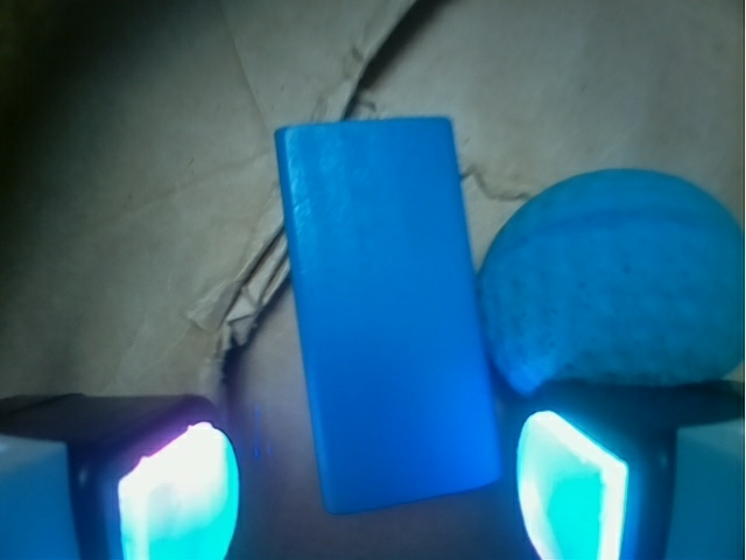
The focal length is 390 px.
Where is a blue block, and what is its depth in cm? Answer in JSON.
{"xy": [394, 362], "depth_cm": 5.8}
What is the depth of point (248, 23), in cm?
8.0
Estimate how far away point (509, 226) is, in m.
0.069
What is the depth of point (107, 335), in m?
0.079
